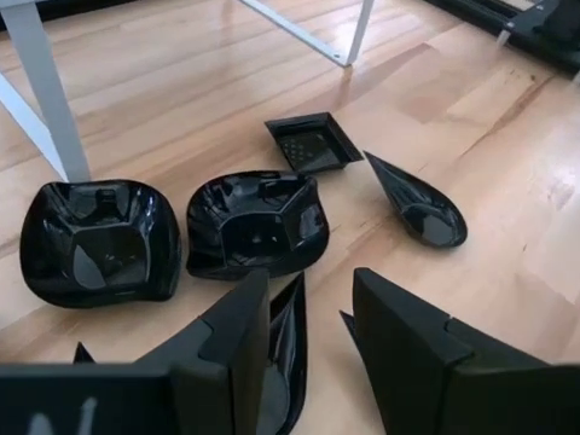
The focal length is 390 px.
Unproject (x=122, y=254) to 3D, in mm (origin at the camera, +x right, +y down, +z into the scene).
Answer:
(-100, 22, 229)

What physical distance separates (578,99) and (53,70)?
553 millimetres

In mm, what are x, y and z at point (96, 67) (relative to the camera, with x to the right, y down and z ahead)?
(-184, -143, 365)

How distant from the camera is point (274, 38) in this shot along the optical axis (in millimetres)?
455

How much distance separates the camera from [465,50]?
517mm

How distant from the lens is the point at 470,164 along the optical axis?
364 mm

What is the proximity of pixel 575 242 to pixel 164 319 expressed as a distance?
0.325 metres

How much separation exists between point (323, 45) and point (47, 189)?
344 mm

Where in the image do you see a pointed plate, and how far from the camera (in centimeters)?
(285,344), 21.3 centimeters

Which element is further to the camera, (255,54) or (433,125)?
(255,54)

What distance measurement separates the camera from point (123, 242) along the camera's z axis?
236 mm

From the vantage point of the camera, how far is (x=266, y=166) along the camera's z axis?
319mm

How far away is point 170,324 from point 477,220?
24.8 cm

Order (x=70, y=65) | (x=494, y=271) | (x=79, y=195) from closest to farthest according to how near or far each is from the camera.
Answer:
(x=79, y=195)
(x=494, y=271)
(x=70, y=65)

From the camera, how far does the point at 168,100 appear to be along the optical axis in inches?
13.84

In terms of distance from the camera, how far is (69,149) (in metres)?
0.246

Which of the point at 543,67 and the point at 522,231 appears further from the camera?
the point at 543,67

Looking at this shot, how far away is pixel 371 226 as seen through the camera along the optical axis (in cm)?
29.7
